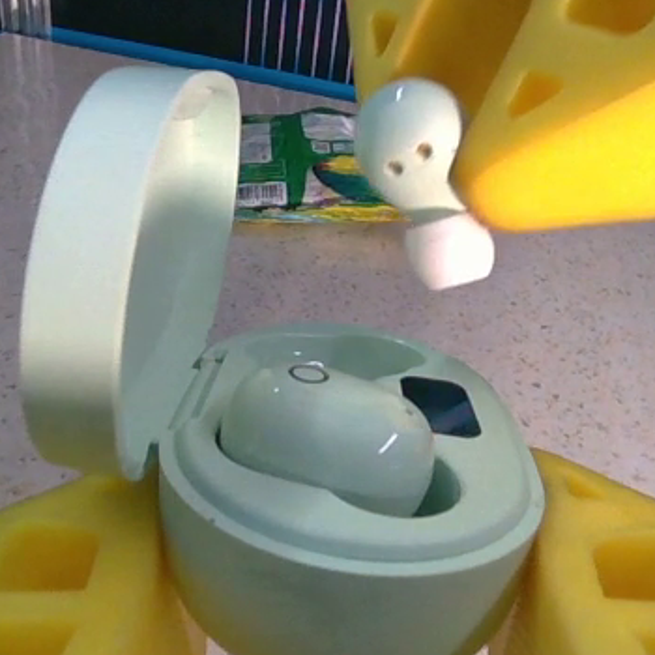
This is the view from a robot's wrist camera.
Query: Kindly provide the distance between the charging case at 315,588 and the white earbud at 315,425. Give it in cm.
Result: 1.3 cm.
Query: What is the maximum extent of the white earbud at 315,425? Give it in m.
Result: 0.020 m.
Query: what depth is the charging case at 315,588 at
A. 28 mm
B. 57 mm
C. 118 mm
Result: B
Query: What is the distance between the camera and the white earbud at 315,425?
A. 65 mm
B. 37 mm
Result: A
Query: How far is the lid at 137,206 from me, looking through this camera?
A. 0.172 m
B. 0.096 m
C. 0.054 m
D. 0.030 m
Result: C
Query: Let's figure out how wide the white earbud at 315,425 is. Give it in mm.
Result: 11 mm.
